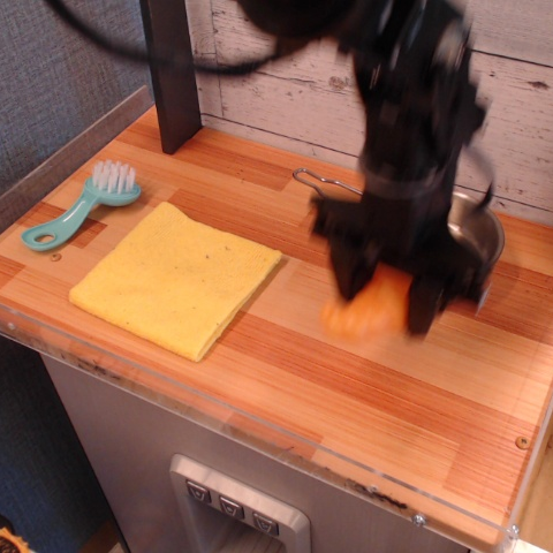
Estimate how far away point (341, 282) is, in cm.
40.0
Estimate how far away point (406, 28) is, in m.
0.236
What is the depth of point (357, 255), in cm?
38.8
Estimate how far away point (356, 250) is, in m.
0.384
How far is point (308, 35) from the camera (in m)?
0.205
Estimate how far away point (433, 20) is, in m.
0.244
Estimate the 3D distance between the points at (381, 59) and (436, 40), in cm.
2.9
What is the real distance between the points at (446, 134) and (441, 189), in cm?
5.5
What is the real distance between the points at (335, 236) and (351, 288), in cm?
3.7
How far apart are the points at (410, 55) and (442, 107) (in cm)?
4.4
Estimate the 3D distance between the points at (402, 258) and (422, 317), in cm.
3.3
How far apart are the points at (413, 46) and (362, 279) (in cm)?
18.6
